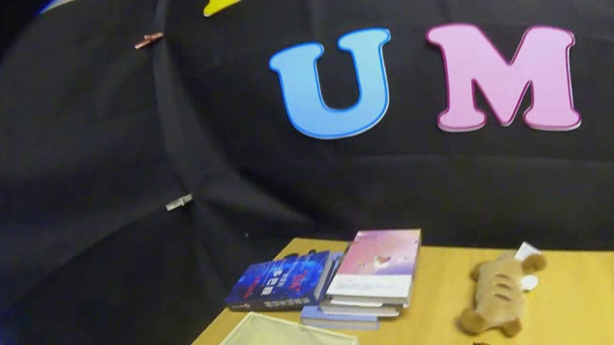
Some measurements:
Which is the more distant of the surface at (186, 203) and the surface at (421, 95)? Reply in plain English.
Answer: As for the surface at (186, 203) and the surface at (421, 95), the farther away is the surface at (186, 203).
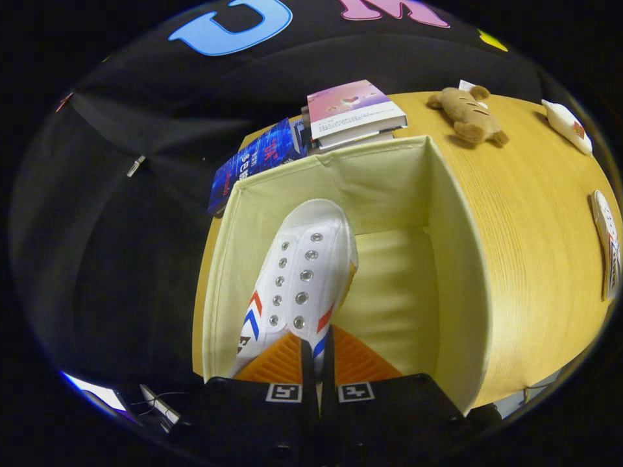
Which is the more distant of the surface at (216, 102) and the surface at (262, 150)? Reply in plain English.
Answer: As for the surface at (216, 102) and the surface at (262, 150), the farther away is the surface at (216, 102).
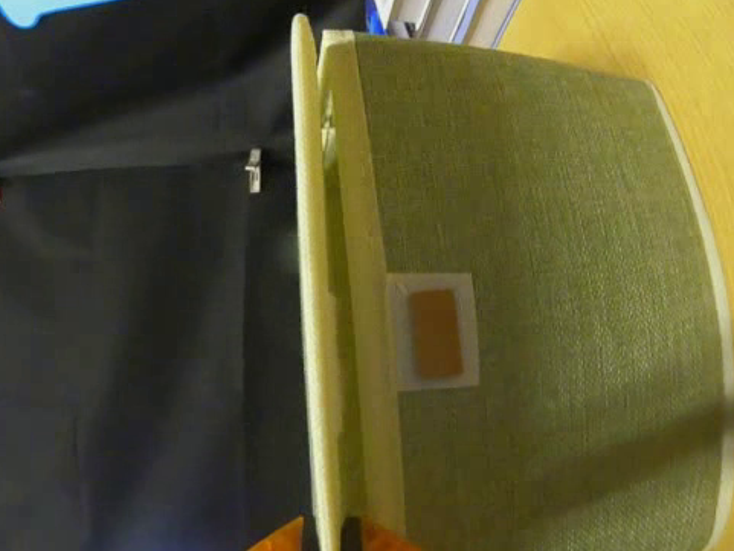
Which is the more distant of the surface at (67, 290) and the surface at (556, 145)? Reply in plain English.
Answer: As for the surface at (67, 290) and the surface at (556, 145), the farther away is the surface at (67, 290).
